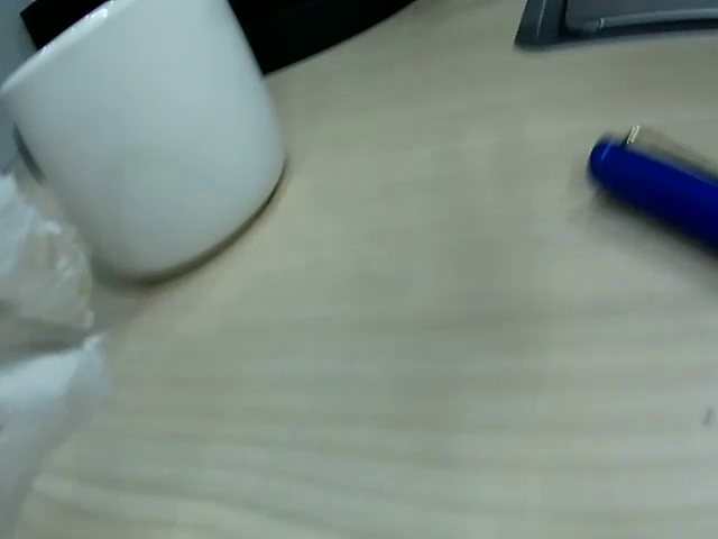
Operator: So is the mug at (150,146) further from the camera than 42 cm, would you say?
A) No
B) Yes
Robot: A
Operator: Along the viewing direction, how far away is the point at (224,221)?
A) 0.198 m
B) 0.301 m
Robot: A
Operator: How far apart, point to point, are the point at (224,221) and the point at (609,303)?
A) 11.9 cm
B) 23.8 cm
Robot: A
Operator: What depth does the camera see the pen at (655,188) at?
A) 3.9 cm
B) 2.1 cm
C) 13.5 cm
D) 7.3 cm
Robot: C
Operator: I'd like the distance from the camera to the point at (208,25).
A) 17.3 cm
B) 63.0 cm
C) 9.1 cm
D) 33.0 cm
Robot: A
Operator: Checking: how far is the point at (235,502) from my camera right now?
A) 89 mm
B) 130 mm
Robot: B
